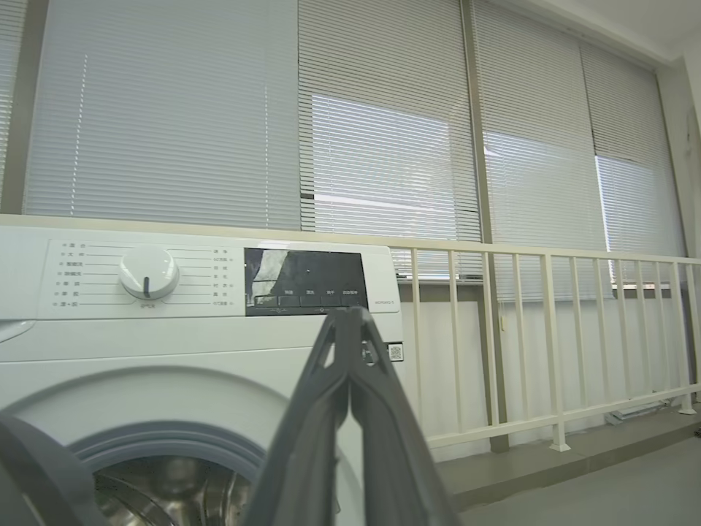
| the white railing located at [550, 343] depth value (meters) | 1.497 |
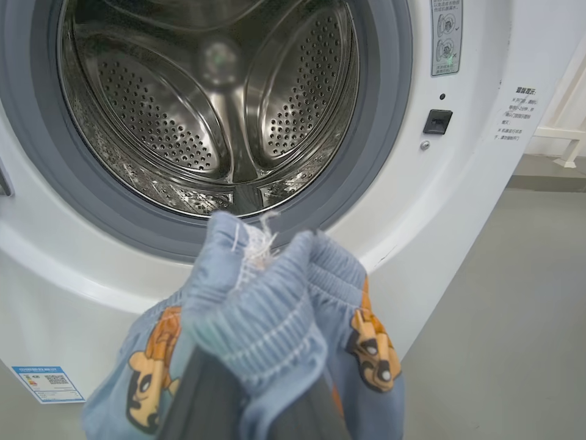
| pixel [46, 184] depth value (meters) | 0.231 |
